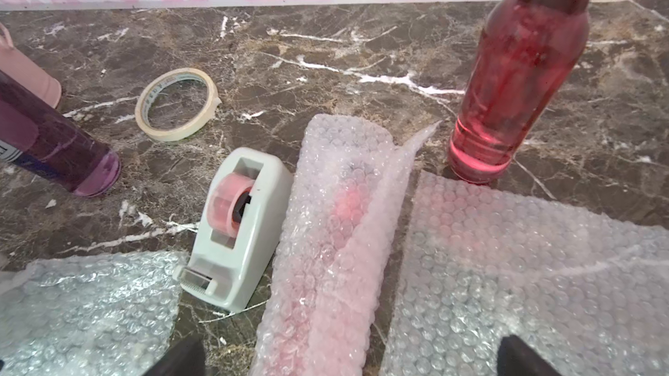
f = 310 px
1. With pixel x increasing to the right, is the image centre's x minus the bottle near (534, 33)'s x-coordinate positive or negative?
negative
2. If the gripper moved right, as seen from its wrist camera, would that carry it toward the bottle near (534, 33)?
yes
